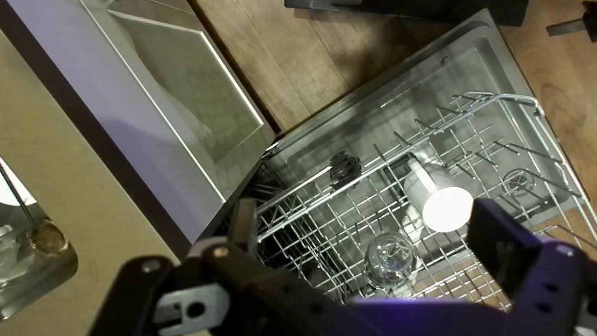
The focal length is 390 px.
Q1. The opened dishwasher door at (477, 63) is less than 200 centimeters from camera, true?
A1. yes

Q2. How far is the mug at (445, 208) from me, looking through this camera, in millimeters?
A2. about 618 millimeters

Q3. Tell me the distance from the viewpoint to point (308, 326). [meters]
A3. about 0.080 meters

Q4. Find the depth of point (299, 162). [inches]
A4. about 46.1 inches

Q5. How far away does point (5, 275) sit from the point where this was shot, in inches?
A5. about 22.3 inches

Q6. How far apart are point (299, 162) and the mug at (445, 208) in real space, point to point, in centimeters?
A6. about 60.2 centimeters

